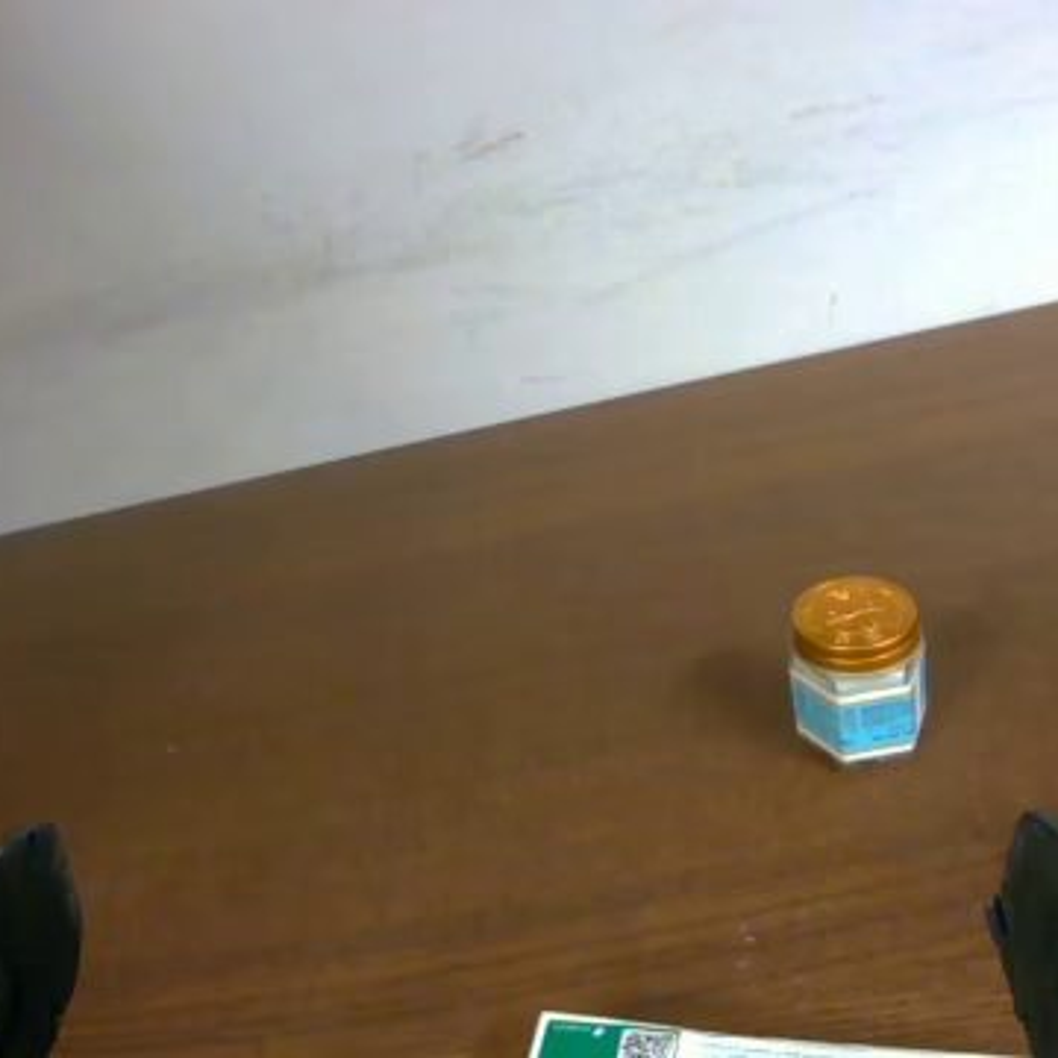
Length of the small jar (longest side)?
around 2.4 inches
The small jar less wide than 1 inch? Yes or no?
no
